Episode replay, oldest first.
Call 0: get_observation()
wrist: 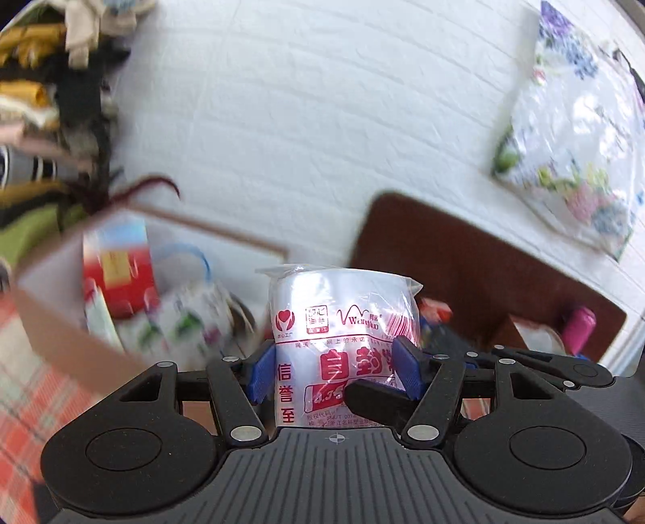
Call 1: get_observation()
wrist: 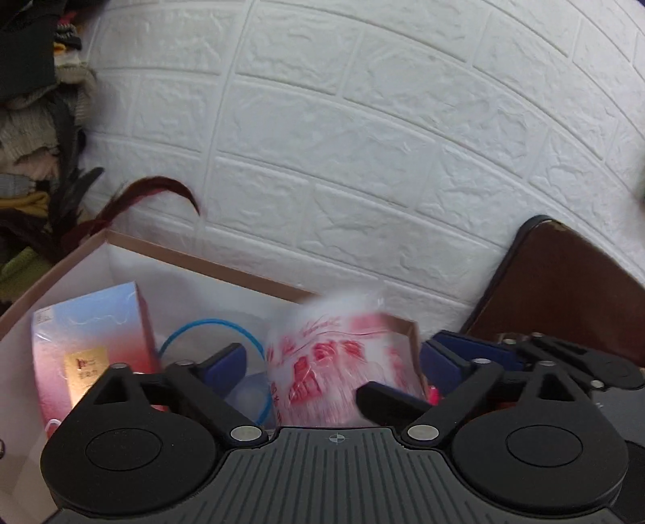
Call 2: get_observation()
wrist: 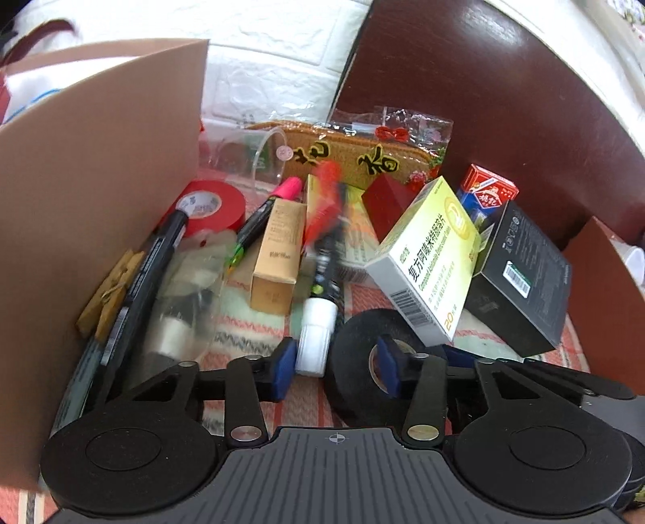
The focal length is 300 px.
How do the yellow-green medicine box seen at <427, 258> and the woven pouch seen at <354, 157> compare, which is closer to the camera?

the yellow-green medicine box

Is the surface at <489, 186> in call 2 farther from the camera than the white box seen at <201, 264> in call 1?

yes

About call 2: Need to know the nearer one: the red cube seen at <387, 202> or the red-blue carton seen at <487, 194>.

the red cube

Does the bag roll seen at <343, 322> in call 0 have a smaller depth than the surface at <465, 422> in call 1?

no

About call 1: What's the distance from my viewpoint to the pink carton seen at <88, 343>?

approximately 14.8 cm

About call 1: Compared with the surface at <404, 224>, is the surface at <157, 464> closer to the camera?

yes

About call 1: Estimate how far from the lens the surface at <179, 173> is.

approximately 26.2 cm

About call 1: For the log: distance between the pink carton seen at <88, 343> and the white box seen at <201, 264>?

approximately 11.5 cm

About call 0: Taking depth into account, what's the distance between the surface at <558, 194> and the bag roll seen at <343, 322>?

approximately 49.3 cm

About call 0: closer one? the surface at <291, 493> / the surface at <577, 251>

the surface at <291, 493>

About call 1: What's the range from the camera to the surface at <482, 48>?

approximately 18.6 cm

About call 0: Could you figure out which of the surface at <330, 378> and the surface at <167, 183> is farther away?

the surface at <167, 183>

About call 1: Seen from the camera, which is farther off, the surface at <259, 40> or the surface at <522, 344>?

the surface at <259, 40>

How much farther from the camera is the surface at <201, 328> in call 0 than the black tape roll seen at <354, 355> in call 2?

14.0 cm

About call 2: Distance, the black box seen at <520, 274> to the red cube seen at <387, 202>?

approximately 12.4 cm

